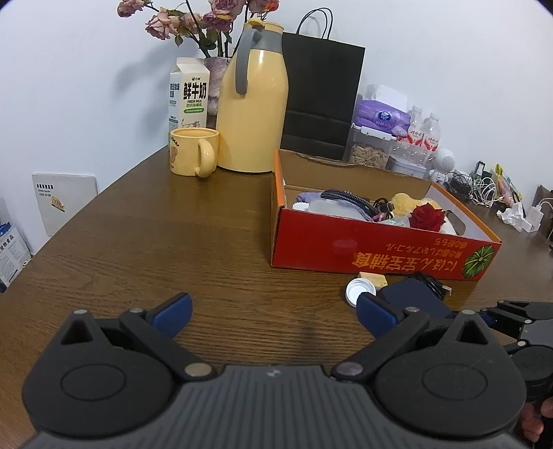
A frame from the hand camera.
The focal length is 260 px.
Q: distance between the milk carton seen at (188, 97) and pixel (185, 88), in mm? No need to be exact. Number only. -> 23
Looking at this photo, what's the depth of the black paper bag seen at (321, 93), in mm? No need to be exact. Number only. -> 547
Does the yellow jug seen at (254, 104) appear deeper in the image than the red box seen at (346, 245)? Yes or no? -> yes
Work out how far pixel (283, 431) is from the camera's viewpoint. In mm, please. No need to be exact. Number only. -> 39
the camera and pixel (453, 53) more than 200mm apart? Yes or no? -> yes
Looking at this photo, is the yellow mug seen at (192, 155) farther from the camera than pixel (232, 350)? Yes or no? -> yes
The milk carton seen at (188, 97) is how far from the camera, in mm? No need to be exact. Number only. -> 491
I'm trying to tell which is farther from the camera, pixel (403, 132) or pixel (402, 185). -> pixel (403, 132)
